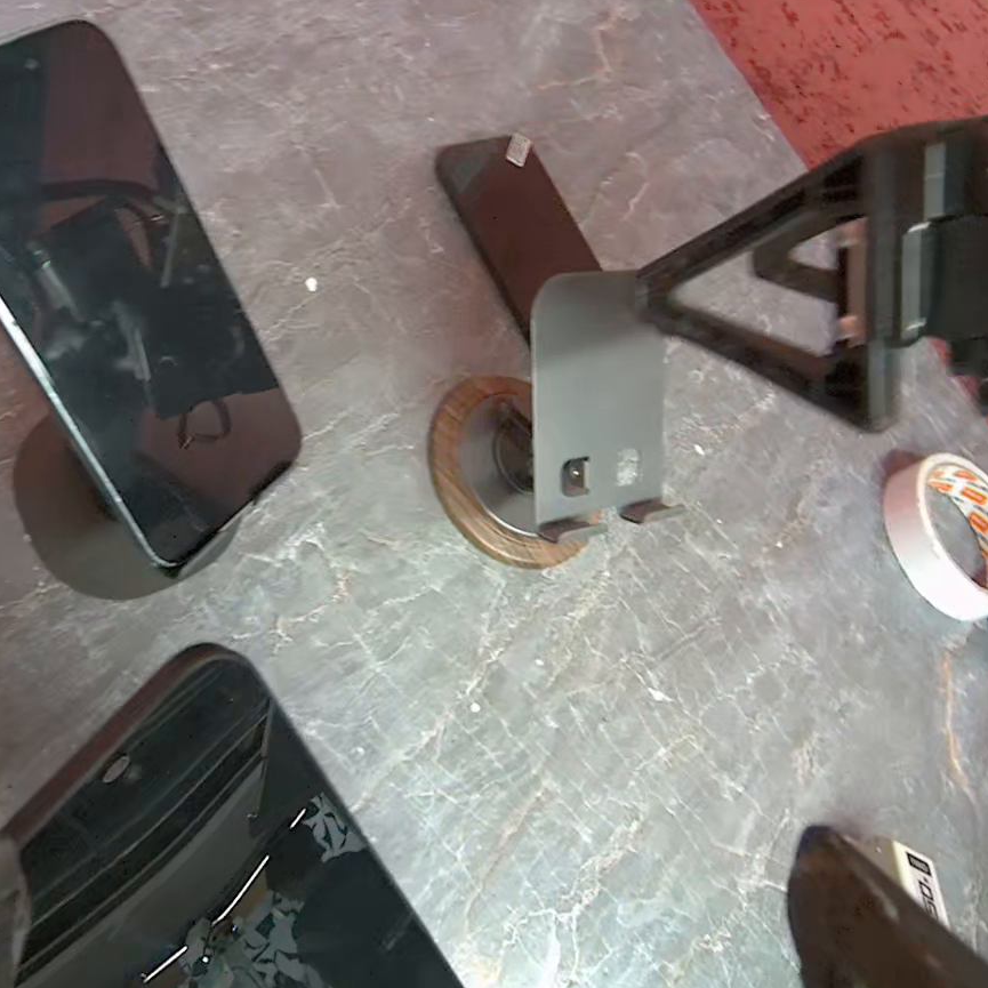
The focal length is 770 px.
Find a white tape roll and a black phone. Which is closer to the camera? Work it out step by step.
White tape roll: at (945, 476), depth ≈ 48.9 cm
Black phone: at (23, 134), depth ≈ 21.1 cm
Comparison: 21.1 < 48.9
Answer: black phone
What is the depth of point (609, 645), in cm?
36.2
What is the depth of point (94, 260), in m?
0.226
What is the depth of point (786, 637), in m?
0.406
